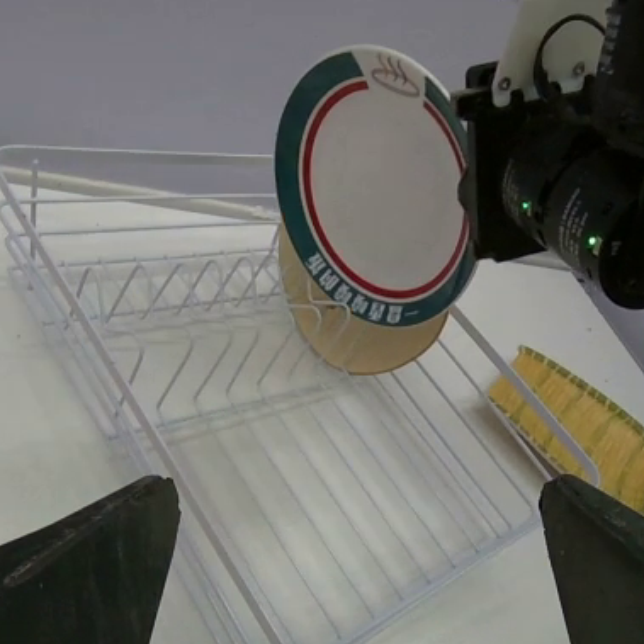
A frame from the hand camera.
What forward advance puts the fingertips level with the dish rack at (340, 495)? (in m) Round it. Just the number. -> 0.20
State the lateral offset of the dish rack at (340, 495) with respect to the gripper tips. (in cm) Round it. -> 3 to the left
